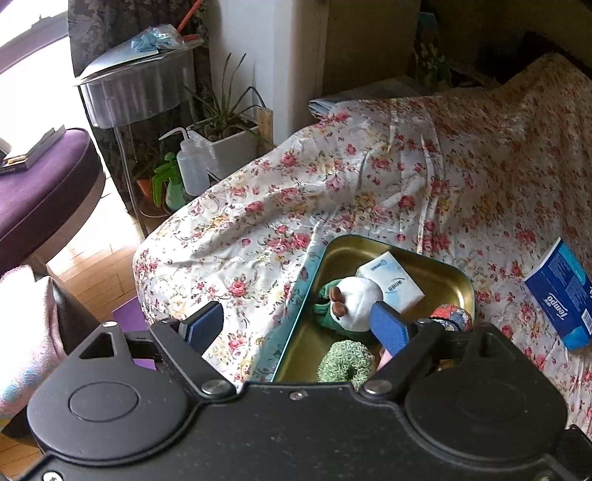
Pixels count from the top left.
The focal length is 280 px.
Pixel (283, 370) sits 25.9 centimetres from the camera.
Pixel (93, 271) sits 74.7 centimetres from the camera.
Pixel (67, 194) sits 48.6 centimetres from the camera.
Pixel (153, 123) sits 78.0 centimetres from the camera.
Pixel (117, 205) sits 93.4 centimetres from the camera.
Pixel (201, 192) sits 60.4 centimetres from the camera.
